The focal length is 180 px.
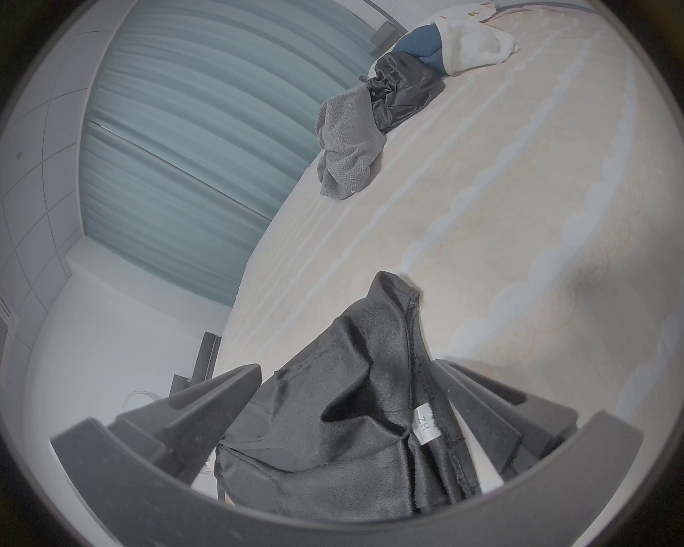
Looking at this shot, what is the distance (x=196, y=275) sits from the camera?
1888mm

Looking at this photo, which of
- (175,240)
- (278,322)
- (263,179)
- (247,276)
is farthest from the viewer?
(175,240)

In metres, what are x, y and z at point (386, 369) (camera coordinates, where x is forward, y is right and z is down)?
(0.107, 0.029, 0.060)

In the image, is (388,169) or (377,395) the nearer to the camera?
(377,395)

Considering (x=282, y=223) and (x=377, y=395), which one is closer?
(x=377, y=395)

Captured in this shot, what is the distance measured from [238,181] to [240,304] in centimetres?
106.8

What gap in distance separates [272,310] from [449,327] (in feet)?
1.10

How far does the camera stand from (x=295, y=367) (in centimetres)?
17.9

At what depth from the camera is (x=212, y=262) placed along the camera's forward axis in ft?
5.90

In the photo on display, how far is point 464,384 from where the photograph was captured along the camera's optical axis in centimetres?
6.1

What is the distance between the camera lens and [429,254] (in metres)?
0.13

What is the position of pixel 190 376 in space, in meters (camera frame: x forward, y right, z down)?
(1.625, -1.784, 1.212)

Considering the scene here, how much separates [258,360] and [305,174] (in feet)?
3.27

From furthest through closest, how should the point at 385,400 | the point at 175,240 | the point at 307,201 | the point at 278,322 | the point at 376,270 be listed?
1. the point at 175,240
2. the point at 307,201
3. the point at 278,322
4. the point at 376,270
5. the point at 385,400

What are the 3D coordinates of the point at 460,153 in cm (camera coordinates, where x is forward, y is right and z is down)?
(13.5, 11.1, -11.3)

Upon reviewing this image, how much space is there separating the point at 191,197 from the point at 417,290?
192.9cm

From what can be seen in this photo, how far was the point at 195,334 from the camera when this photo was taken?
1.90 metres

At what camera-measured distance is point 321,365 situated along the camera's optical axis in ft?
0.49

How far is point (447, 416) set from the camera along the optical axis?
0.238 ft

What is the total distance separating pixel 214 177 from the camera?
1.22 metres

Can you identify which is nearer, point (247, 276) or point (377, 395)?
point (377, 395)

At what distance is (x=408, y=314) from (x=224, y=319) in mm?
2764

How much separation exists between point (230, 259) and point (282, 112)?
1.48 m
